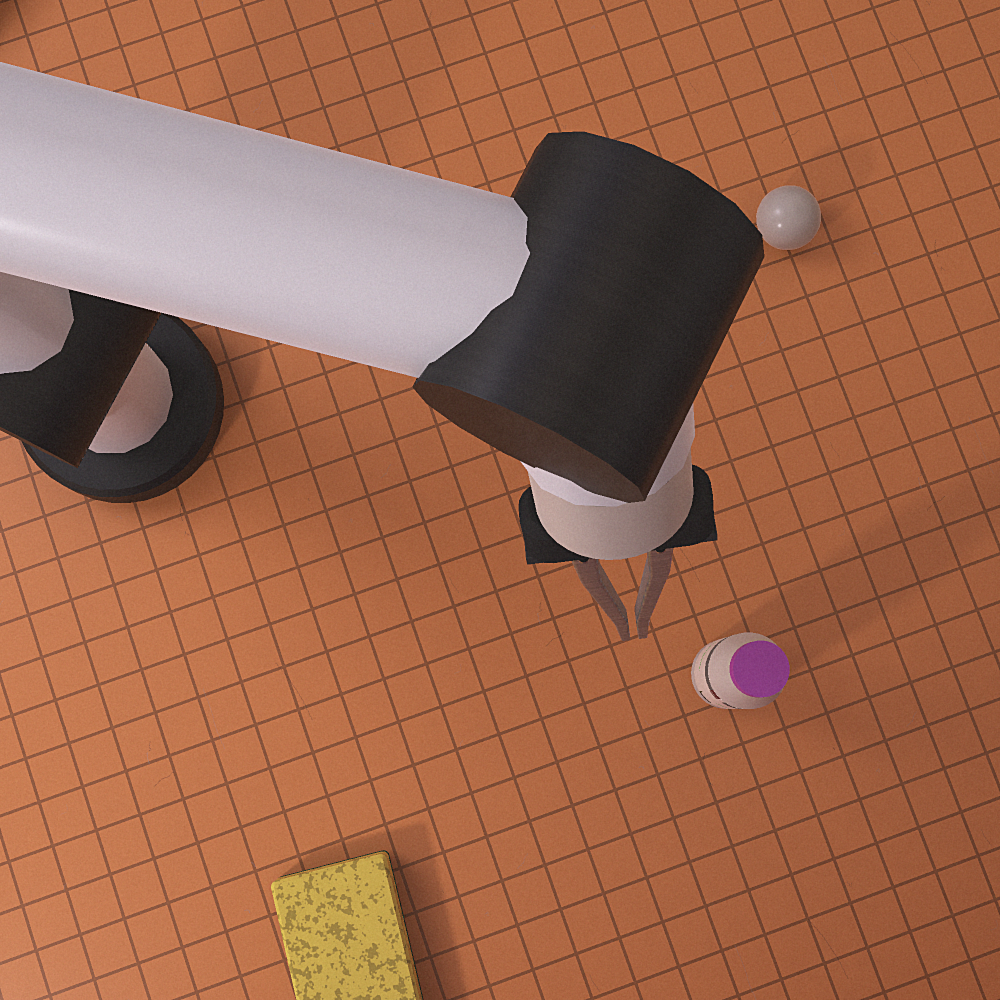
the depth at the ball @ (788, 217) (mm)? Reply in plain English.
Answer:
The camera's distance to the ball @ (788, 217) comes out to 939 millimeters.
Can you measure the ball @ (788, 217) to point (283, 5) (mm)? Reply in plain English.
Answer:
The ball @ (788, 217) and point (283, 5) sit about 354 millimeters from each other.
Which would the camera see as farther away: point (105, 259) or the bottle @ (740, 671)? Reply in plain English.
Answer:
Comparing point (105, 259) with the bottle @ (740, 671), the object at greater depth is the bottle @ (740, 671).
